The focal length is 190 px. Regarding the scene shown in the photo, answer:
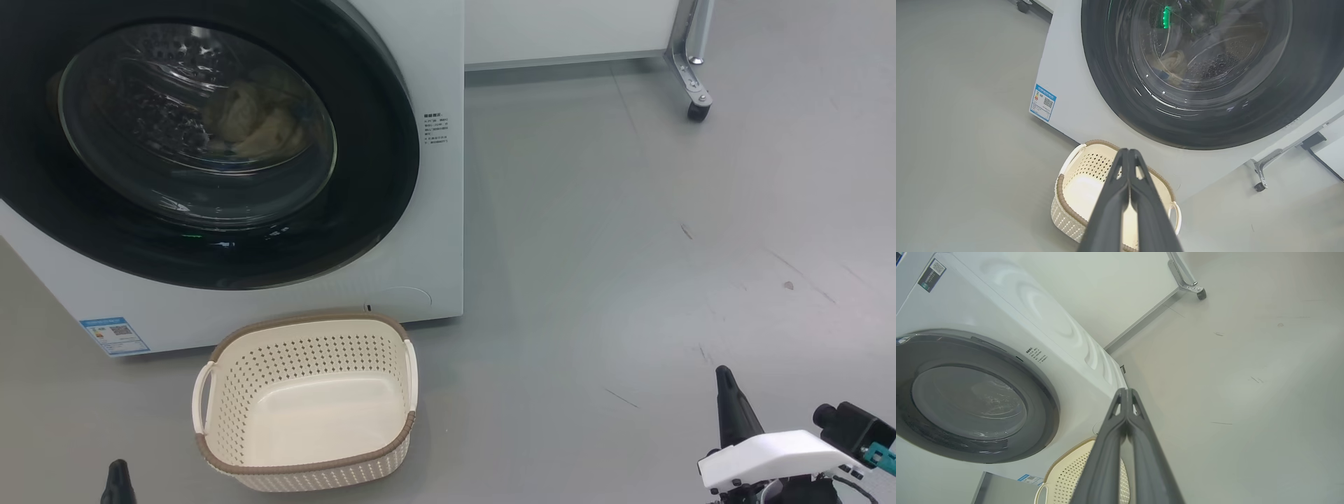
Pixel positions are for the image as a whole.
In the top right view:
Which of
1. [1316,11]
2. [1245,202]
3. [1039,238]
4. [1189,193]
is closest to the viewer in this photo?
[1316,11]

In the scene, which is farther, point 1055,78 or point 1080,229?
point 1055,78

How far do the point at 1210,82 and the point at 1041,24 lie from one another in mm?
909

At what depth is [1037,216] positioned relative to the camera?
0.43 meters

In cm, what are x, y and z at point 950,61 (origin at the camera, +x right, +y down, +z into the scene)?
(-50.6, -19.3, 56.3)

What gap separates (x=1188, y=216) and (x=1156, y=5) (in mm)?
625

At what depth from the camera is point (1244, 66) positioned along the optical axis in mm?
356

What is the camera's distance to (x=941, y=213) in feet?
1.17

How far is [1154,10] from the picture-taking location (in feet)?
1.13

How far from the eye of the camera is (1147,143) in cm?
50.4

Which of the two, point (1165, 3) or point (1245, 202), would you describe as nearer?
point (1165, 3)

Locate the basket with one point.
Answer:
[1088, 168]

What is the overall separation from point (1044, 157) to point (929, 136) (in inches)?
9.96

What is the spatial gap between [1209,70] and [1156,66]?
0.11m

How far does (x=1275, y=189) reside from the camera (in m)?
1.09

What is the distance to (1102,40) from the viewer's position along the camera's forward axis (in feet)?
1.16

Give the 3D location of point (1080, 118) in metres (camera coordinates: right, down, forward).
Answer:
(-0.107, -0.020, 0.518)

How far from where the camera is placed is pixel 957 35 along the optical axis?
25.09 inches
